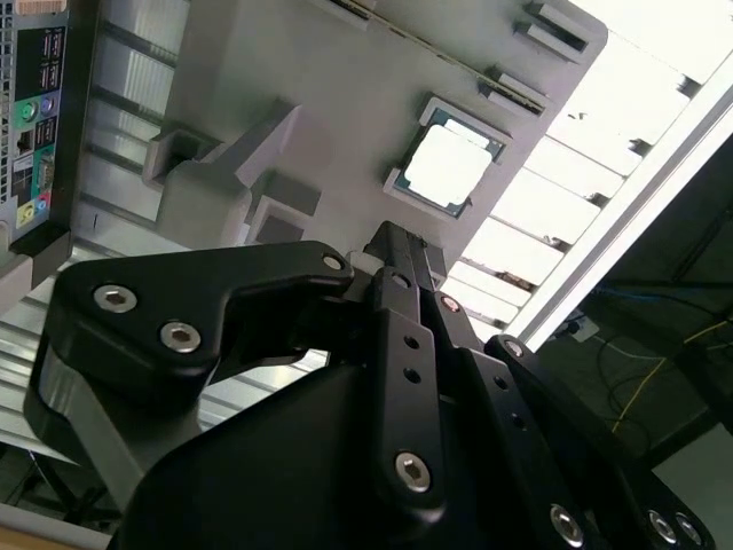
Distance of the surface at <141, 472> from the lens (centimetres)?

6.0 centimetres

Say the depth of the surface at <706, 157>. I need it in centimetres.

28.4 centimetres

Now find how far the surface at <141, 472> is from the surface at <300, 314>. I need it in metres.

0.057 metres

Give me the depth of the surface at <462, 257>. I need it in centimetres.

33.4 centimetres

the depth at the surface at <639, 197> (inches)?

11.9 inches

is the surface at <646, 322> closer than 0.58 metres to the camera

No

